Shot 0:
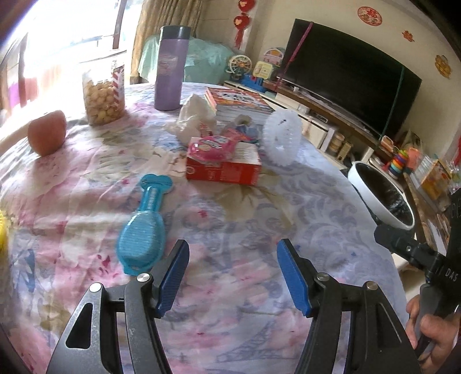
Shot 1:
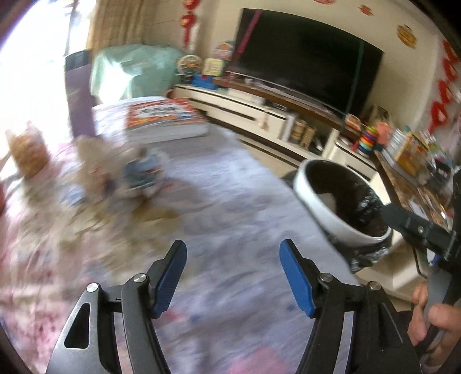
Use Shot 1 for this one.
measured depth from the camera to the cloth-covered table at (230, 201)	21.0cm
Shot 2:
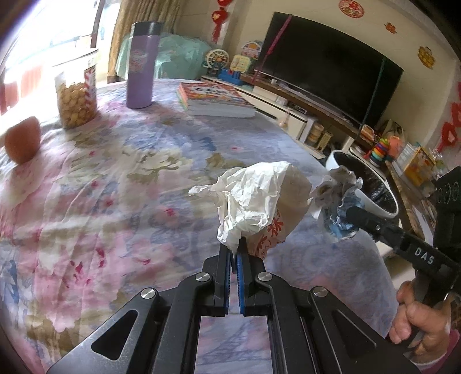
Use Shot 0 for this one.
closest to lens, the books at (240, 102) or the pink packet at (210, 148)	the pink packet
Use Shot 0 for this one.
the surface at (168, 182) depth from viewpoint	18.6cm
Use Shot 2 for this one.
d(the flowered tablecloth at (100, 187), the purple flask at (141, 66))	25.0cm
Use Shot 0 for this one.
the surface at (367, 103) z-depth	92.7cm
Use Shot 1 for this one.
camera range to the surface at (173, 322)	11.1cm
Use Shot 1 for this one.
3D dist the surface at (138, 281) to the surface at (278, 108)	139.8cm
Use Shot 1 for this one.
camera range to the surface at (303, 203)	22.5cm
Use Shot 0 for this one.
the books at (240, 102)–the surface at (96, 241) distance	38.0cm
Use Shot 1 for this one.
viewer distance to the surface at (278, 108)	120.2cm
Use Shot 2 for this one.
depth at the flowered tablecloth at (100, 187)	15.6cm
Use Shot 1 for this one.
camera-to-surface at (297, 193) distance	23.4cm
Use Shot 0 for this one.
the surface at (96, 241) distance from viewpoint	12.9cm
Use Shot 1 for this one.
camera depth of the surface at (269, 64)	107.3cm
